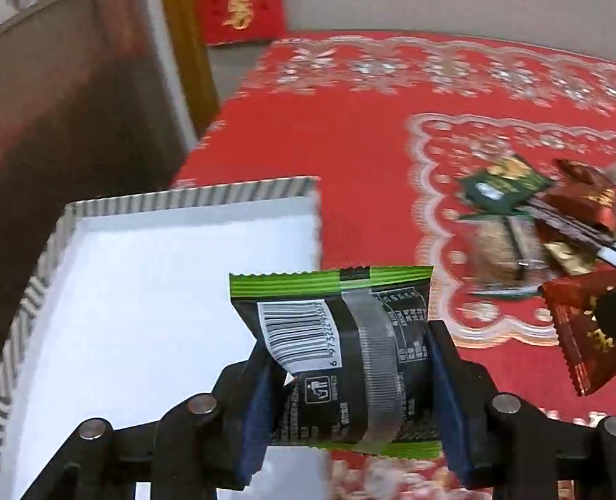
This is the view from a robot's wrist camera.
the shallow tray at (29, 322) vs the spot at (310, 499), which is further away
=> shallow tray at (29, 322)
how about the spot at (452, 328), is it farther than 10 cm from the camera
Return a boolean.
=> true
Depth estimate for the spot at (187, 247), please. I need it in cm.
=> 29.7
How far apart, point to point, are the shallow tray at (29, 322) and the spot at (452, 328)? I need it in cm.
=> 30.6
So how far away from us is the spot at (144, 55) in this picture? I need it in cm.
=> 58.1
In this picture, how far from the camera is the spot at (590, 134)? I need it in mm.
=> 362
